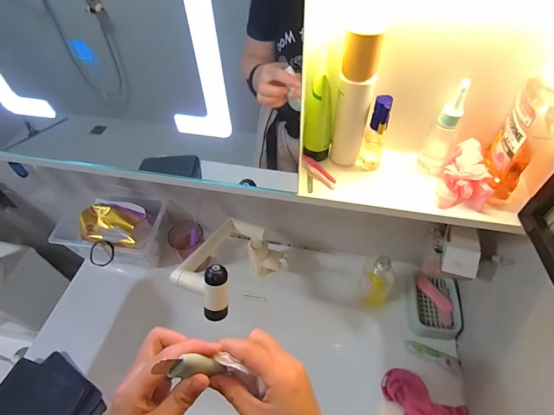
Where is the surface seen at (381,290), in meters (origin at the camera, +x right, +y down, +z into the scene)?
(0.210, 0.167, 0.674)

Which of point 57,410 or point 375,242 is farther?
point 375,242

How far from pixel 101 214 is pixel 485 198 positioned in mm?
671

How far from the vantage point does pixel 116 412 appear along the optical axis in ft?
0.86

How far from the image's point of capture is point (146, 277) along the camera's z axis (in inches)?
30.30

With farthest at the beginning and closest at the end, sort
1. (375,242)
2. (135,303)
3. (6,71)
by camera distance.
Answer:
1. (6,71)
2. (375,242)
3. (135,303)

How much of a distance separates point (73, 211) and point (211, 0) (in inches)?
24.67

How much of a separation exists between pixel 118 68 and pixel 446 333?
2.41 meters

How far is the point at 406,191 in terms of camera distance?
434 millimetres

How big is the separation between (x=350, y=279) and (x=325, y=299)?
72 mm

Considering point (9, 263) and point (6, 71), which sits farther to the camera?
point (6, 71)

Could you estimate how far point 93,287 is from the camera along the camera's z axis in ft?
2.61

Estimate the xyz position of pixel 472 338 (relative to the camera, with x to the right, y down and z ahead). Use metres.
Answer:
(0.345, 0.232, 0.594)

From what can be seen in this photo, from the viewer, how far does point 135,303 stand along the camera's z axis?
30.08 inches

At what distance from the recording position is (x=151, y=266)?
29.09 inches

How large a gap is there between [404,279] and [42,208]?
3.400 feet

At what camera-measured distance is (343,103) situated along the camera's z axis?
0.39 meters

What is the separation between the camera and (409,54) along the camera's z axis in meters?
0.42

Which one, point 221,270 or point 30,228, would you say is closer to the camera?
point 221,270

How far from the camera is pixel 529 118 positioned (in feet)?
1.10

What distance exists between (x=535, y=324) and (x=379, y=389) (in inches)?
11.22

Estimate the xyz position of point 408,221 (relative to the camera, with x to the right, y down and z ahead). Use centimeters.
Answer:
(31.4, 3.3, 79.9)

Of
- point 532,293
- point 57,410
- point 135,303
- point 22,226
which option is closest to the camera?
point 532,293
